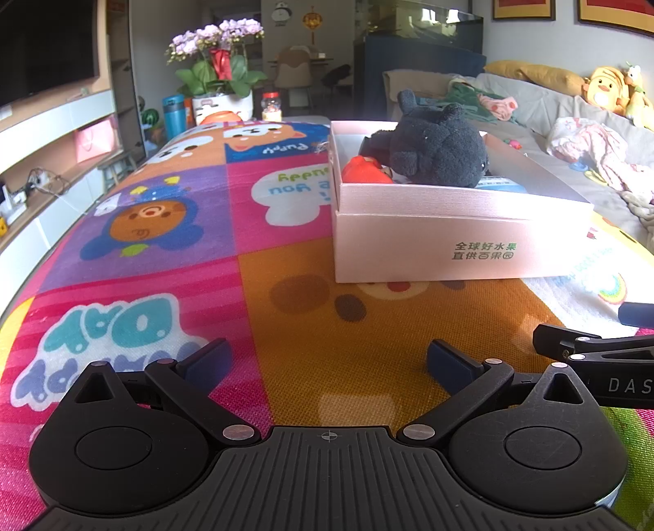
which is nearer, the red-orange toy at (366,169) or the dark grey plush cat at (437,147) the dark grey plush cat
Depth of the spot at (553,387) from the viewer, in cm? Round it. approx. 7 cm
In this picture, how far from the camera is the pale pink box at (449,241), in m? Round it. approx. 0.18 m
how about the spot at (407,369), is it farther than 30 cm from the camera nope
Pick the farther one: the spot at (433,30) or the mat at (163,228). the spot at (433,30)
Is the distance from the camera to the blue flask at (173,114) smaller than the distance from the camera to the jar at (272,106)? yep
